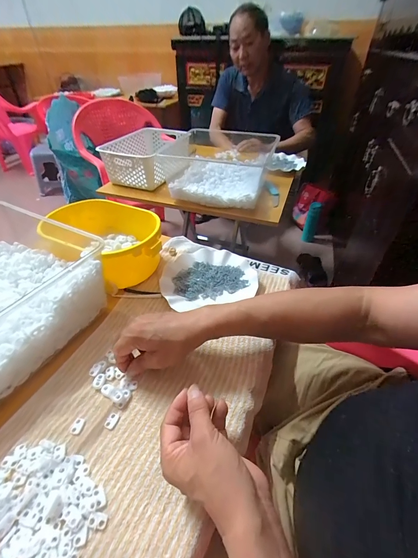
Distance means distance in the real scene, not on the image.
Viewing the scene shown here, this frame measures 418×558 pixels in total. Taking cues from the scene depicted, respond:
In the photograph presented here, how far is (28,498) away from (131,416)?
0.124m

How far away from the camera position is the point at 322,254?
1.621 m

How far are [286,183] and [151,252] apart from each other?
0.701m

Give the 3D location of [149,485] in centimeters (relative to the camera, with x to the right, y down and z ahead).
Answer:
(-6.6, 22.8, 29.8)

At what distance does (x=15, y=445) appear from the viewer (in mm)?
326

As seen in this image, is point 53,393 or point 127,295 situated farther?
point 127,295

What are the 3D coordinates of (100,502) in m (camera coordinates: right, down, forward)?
(-0.115, 0.237, 0.285)

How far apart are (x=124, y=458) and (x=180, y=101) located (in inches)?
84.40

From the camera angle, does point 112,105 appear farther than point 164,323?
Yes

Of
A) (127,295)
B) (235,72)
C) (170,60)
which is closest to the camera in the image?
(127,295)

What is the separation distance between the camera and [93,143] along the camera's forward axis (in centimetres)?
126.6

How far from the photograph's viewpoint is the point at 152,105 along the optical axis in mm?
2259

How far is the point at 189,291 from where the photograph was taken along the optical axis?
0.512 m

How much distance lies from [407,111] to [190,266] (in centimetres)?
61.0

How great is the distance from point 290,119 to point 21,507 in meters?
2.070

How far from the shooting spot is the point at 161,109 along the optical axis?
2.304 meters

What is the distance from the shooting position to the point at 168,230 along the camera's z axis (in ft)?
5.815

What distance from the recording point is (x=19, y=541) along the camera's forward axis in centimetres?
26.1

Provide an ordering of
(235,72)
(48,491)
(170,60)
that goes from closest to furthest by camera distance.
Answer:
(48,491) < (235,72) < (170,60)

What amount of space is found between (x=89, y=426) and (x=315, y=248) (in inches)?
60.72

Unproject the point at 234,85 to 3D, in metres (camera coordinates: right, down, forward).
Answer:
(0.135, -1.034, 1.442)

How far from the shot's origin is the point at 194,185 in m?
0.795
